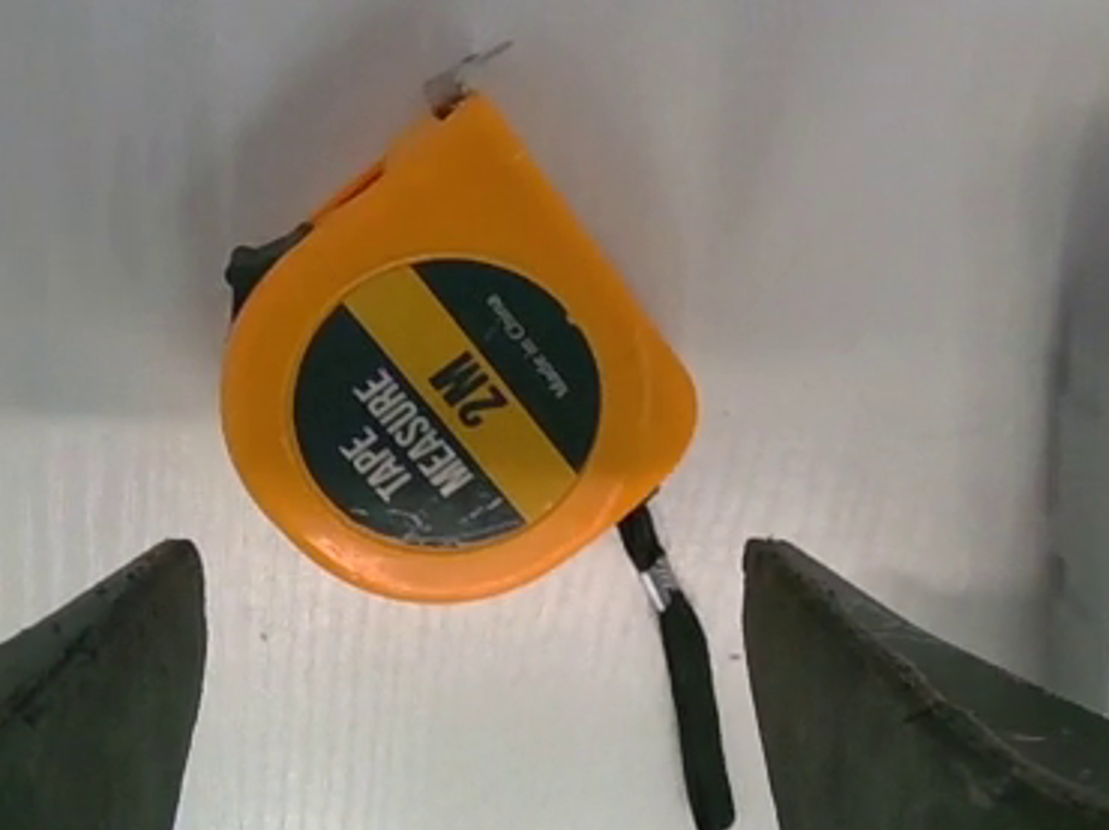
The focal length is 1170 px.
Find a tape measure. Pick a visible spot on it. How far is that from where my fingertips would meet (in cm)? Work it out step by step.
Where the fingertips would meet: pixel (471, 573), depth ≈ 14.9 cm
Tape measure: pixel (457, 397), depth ≈ 15.4 cm
Forward = object depth − fingertip depth = 15.4 − 14.9 = 0.5 cm
Right of the fingertips ≈ -0.2 cm
Down from the fingertips ≈ -2.3 cm
Total distance = √(forward² + right² + down²) = √(0.5² + (-0.2)² + (-2.3)²) = 2.4 cm
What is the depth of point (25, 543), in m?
0.176
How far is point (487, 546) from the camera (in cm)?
16.2
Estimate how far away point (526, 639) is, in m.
0.193
